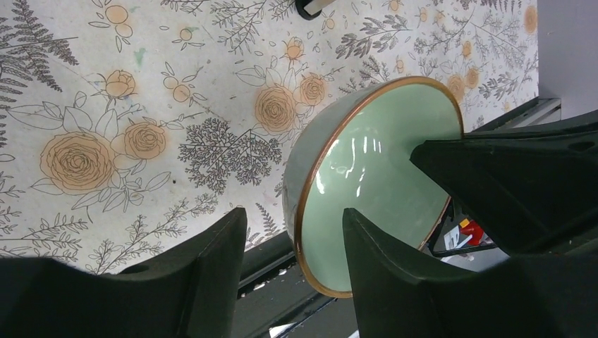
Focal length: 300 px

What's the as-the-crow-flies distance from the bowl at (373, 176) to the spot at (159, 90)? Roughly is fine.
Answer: 16 cm
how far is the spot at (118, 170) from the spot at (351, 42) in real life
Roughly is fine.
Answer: 23 cm
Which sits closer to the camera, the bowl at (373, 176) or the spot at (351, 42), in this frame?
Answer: the bowl at (373, 176)
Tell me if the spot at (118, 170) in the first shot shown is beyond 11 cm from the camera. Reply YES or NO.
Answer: YES
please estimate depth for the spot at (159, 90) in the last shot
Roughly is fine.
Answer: 21 cm
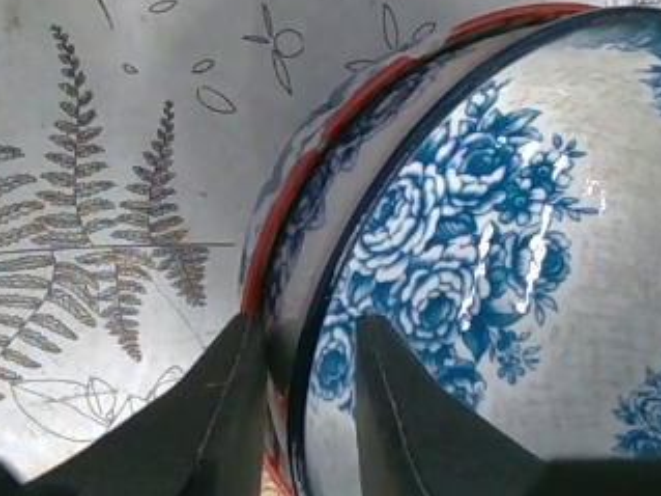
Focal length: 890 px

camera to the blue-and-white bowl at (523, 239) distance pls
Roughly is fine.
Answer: 19 cm
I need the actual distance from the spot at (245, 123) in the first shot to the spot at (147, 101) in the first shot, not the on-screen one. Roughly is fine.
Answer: 7 cm
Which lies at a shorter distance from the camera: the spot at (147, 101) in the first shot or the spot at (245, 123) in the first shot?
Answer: the spot at (147, 101) in the first shot
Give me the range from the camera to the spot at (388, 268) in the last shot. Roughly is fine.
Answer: 17 cm
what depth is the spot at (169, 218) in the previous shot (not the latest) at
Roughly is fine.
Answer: 23 cm
